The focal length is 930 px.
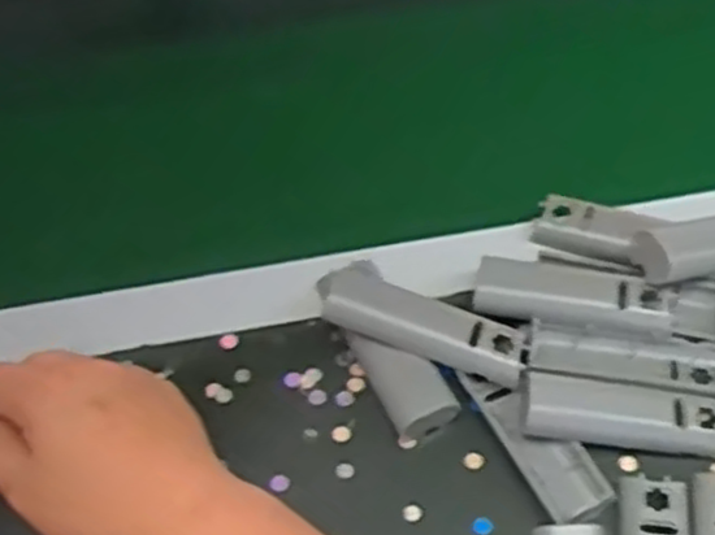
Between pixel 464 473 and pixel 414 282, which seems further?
pixel 414 282

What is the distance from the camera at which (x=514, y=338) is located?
0.47 m

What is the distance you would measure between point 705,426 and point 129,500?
0.28m

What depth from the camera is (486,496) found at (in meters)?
0.44

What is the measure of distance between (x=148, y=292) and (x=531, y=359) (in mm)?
207

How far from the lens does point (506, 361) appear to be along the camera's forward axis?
46.3 cm

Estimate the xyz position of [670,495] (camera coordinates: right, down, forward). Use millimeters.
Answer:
(148, 108, 427)

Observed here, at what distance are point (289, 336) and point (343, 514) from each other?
103mm

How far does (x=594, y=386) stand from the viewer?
456 millimetres

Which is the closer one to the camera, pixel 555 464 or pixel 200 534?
pixel 200 534

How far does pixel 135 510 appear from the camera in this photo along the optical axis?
383 mm

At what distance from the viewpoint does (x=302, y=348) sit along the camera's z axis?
1.617 feet

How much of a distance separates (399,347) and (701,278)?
166 mm

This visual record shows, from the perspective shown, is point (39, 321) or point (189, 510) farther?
point (39, 321)

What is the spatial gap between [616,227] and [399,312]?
141mm

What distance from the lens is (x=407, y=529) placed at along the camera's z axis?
17.30 inches

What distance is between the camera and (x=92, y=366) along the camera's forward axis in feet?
1.37

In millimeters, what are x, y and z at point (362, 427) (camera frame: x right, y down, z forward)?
(2, 81, 467)

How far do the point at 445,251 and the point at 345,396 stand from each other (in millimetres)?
101

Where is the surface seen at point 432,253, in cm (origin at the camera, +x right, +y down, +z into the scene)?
(4.1, -0.7, 51.4)

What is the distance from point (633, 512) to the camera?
1.383ft

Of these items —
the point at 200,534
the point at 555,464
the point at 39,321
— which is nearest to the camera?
the point at 200,534

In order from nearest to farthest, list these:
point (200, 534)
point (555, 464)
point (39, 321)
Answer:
point (200, 534) → point (555, 464) → point (39, 321)
